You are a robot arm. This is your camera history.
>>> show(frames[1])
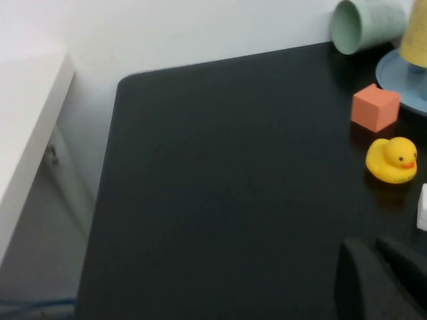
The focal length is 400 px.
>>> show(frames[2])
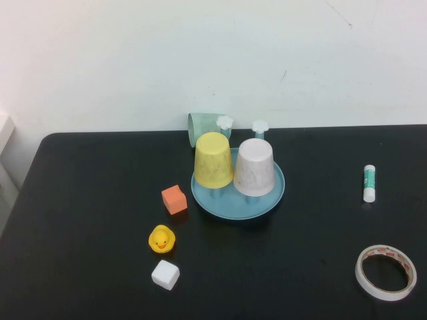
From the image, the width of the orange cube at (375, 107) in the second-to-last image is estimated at 0.062 m.
